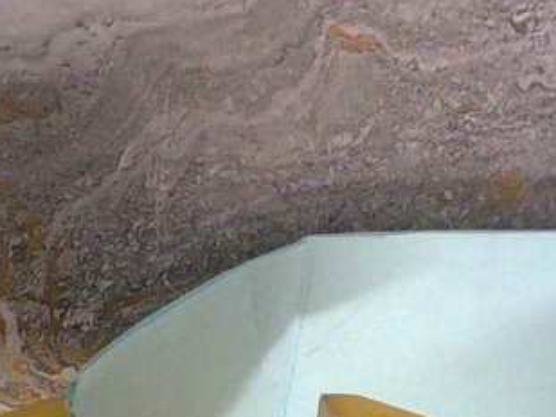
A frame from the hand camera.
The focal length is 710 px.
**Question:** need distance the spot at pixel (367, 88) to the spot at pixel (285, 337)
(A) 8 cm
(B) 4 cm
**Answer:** (B) 4 cm

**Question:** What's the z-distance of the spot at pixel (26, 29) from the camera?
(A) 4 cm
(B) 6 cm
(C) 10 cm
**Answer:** (C) 10 cm

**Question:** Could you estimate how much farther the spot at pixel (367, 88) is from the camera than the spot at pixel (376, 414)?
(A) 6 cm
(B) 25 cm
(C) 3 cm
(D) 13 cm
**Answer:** (C) 3 cm

